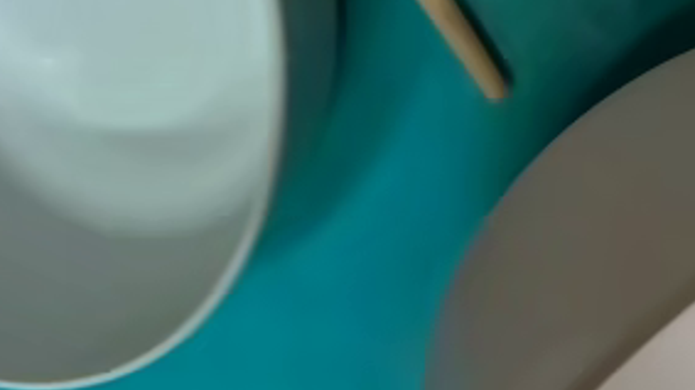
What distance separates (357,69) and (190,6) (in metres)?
0.03

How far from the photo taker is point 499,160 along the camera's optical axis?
147mm

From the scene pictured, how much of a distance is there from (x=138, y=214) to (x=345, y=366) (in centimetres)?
5.4

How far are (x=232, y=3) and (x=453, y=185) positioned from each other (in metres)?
0.05

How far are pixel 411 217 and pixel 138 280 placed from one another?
5.3 centimetres

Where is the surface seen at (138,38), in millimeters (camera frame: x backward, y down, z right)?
(-162, -31, -41)

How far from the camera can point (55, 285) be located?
157 mm

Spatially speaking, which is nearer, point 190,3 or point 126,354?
point 126,354

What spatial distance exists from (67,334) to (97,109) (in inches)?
1.98

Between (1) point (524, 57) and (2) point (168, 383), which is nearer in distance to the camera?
(1) point (524, 57)

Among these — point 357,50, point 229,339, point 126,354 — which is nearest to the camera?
point 126,354

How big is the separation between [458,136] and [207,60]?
0.167 ft

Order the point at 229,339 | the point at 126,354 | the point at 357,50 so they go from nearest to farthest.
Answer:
the point at 126,354, the point at 357,50, the point at 229,339

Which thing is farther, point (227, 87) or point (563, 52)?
point (227, 87)

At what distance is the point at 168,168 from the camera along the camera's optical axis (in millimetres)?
166

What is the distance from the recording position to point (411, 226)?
0.16 meters

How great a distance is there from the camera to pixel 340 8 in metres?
0.15

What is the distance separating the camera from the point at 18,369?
0.14m

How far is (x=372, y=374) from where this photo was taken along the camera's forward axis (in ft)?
0.57

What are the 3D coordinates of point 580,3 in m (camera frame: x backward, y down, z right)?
(-0.132, -0.033, 0.040)

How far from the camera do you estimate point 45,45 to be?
17.1 cm

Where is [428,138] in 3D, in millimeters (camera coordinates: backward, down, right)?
(-151, -11, 16)

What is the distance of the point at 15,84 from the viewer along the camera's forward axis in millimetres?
176
